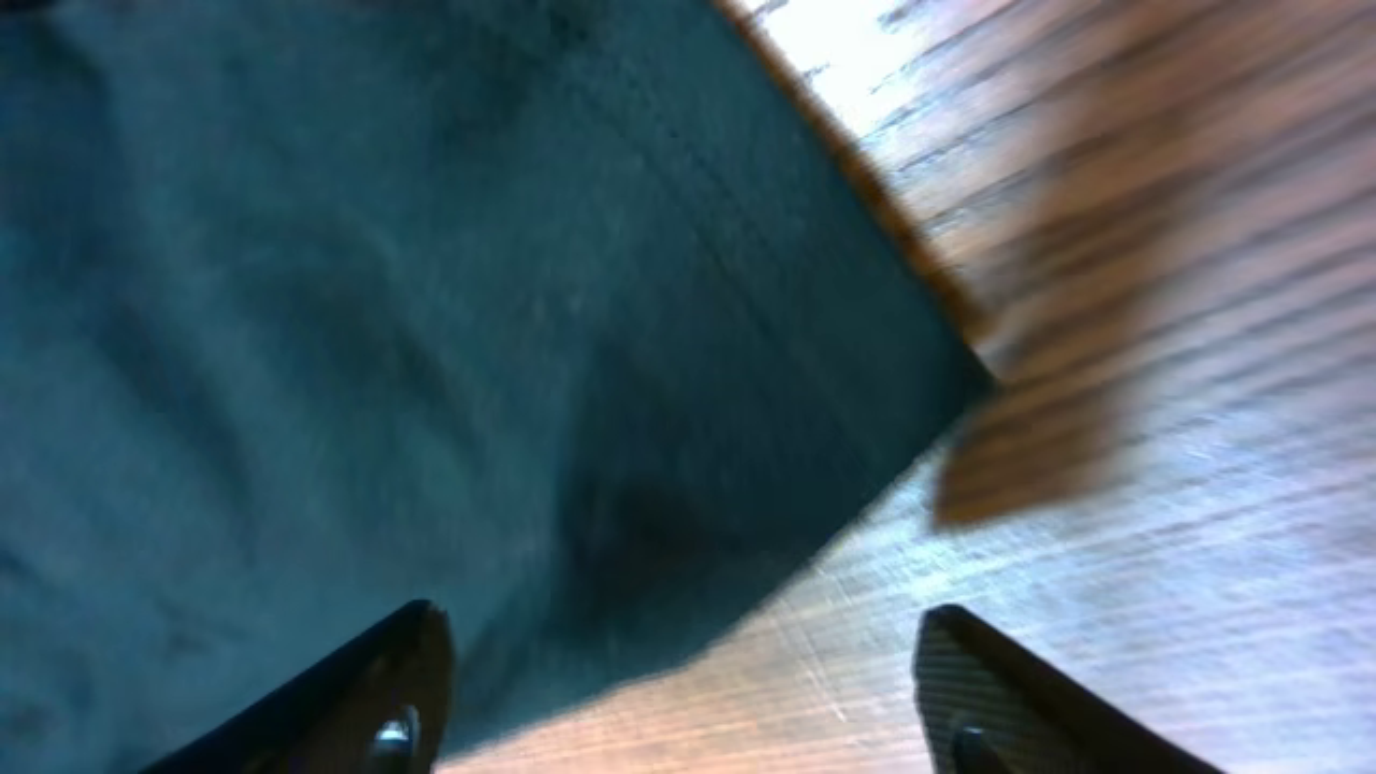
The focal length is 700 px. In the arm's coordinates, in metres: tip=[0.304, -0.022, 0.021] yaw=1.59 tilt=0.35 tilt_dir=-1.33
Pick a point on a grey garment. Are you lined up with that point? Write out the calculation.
Grey garment: at (480, 340)
Going straight down, the gripper lands at: (734, 522)
Offset right in the image ≈ -0.043 m
Offset up in the image ≈ 0.028 m
Image right, in the arm's axes = (cos(yaw), sin(yaw)) = (cos(1.59), sin(1.59)) = (-0.019, 1.000)
Image up, in the arm's axes = (-sin(yaw), cos(yaw)) = (-1.000, -0.019)
Move = offset right × image right + offset up × image up = -0.043 × (-0.019, 1.000) + 0.028 × (-1.000, -0.019) = (-0.027, -0.044) m
Target = tip + move = (0.304, -0.022) + (-0.027, -0.044) = (0.277, -0.066) m
Distance to move = √((-0.027)² + (-0.044)²) = 0.052 m
Lined up (within 0.02 m)? 0.052 ≥ 0.02, so no
